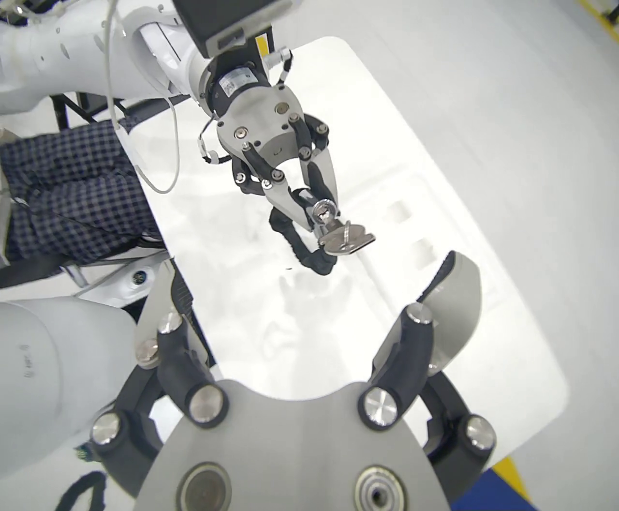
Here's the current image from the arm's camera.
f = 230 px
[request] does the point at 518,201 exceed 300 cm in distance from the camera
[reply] nope
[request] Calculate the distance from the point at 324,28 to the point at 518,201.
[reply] 148.5 cm
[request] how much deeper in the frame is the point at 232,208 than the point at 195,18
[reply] 39.4 cm
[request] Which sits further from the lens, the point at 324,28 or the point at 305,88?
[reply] the point at 324,28
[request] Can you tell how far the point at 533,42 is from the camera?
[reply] 127.0 cm
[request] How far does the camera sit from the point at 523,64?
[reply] 124.2 cm
